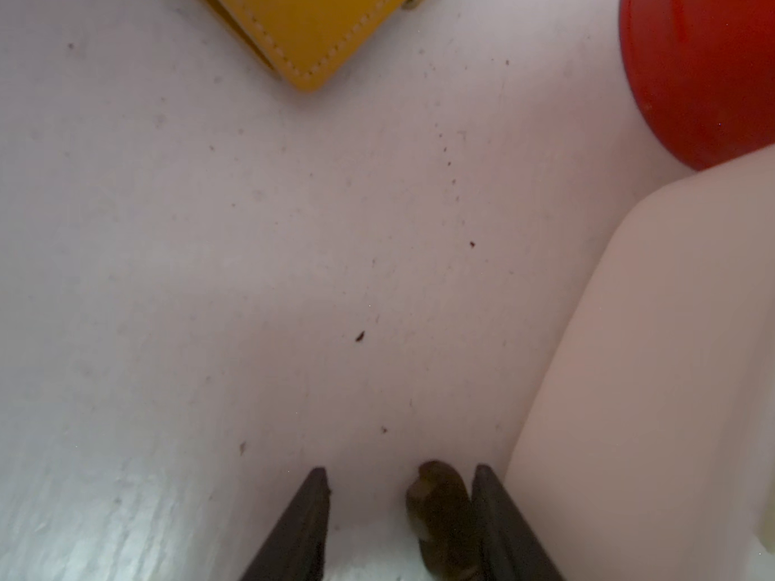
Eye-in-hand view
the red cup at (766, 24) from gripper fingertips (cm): 14.4
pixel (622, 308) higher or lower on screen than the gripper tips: higher
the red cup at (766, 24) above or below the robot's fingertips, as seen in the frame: above
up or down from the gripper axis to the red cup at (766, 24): up
